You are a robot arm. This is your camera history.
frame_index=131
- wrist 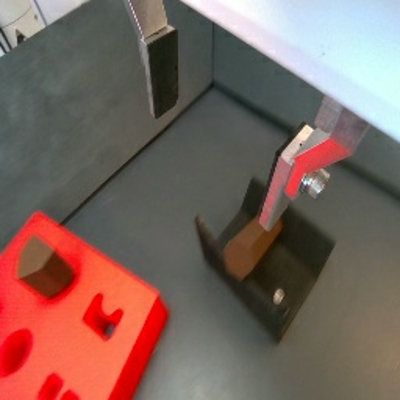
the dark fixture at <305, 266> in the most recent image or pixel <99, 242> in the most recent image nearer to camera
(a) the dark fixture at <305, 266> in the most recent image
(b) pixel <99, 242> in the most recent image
a
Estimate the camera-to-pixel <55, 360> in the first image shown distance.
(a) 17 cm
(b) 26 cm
b
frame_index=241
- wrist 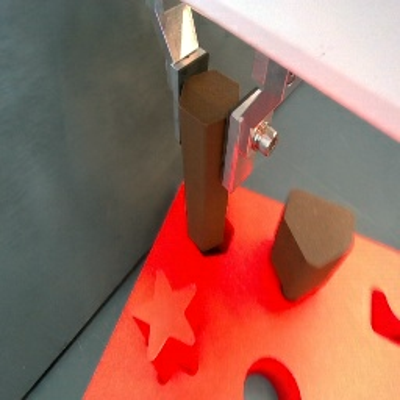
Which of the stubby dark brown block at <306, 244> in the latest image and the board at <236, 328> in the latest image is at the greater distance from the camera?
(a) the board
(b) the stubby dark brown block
a
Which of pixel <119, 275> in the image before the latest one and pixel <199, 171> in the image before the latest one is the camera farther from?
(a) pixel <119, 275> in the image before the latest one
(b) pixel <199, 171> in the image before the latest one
b
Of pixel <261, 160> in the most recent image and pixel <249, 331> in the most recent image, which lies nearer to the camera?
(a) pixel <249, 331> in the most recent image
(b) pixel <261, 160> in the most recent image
a
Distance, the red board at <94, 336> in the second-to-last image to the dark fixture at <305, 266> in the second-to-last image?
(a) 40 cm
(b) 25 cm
b
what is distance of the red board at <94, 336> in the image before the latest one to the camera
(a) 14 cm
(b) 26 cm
b
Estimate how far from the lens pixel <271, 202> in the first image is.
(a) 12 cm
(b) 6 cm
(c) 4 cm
a
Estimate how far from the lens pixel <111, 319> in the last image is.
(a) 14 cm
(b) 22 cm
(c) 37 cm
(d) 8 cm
b
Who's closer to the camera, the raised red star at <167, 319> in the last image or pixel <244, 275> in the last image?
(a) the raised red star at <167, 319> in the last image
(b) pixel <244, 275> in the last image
a
